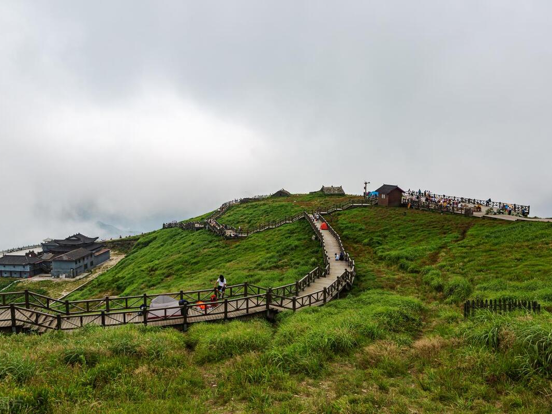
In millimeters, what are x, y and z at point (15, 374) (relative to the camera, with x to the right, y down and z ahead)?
(-7120, 4604, 7945)

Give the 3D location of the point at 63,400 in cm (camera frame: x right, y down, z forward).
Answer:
(-527, 484, 722)

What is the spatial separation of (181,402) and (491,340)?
31.3 ft

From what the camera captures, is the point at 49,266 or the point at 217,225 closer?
the point at 217,225

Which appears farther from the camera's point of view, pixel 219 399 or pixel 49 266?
pixel 49 266

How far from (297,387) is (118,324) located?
1039 cm

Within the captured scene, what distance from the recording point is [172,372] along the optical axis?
29.9 ft

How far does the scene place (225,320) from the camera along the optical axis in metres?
15.2

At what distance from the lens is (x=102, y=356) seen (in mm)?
9489

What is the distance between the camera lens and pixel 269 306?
16.6 m

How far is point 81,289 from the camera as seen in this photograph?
47.9 metres

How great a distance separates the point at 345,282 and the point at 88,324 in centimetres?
1620

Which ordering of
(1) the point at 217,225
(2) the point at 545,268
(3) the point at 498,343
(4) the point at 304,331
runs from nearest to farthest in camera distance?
1. (3) the point at 498,343
2. (4) the point at 304,331
3. (2) the point at 545,268
4. (1) the point at 217,225

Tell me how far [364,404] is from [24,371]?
9284mm

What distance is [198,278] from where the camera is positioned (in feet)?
102

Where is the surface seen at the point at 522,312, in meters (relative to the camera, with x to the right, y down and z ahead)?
(9.49, 4.08, 11.08)

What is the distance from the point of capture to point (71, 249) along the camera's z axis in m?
78.3

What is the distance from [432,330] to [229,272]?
20569 millimetres

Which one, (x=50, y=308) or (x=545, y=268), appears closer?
(x=50, y=308)

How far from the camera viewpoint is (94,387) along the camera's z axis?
8.16 meters

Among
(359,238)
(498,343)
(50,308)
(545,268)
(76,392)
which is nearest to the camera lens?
(76,392)

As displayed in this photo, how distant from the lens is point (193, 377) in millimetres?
8897

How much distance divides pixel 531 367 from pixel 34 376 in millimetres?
13322
